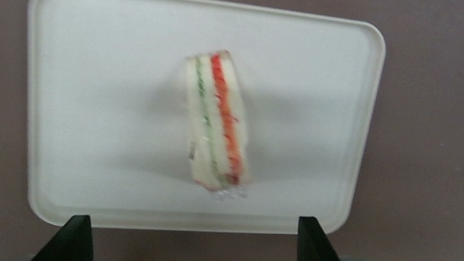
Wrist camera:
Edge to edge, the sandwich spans 2.5 in.
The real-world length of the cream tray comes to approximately 15.3 in.
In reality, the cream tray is 10.6 in wide.
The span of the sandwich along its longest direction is 5.8 in.
